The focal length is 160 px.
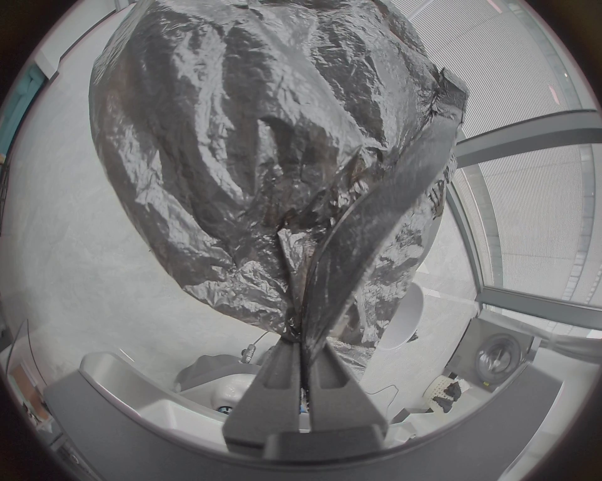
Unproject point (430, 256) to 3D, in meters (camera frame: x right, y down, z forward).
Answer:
(0.654, 0.074, 0.685)

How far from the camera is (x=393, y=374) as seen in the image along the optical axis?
68.1 cm

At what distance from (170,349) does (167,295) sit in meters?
0.208

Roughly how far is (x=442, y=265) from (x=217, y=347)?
1.127 meters

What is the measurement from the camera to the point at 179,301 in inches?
15.87

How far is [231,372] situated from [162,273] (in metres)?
0.340

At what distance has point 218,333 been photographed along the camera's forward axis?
0.439 m

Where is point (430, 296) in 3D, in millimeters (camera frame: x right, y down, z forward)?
(705, 300, 713)

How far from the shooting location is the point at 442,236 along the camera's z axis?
0.708 meters

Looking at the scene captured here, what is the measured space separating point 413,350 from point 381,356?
284mm

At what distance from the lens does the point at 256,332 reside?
18.74 inches

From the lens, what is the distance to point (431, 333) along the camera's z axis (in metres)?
0.758

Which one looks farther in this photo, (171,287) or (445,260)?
(445,260)

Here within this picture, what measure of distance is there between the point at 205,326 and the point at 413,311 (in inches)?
26.21

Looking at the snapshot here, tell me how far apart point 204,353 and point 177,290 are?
23.4cm

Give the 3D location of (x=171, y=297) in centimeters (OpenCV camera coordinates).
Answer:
(-39.2, 17.1, 39.6)

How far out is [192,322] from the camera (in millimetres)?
416

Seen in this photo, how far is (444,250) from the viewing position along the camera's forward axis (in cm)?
72.0

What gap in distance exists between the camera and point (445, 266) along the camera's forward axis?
73.3cm
